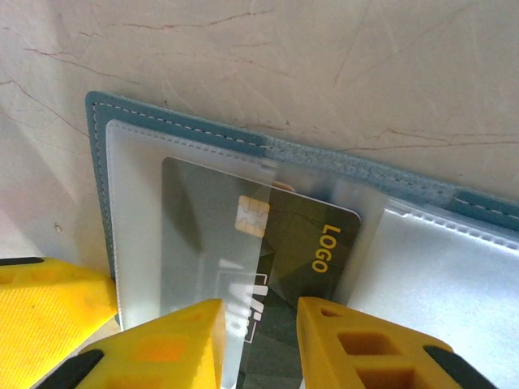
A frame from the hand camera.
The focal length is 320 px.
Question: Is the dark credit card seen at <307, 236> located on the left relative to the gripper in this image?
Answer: no

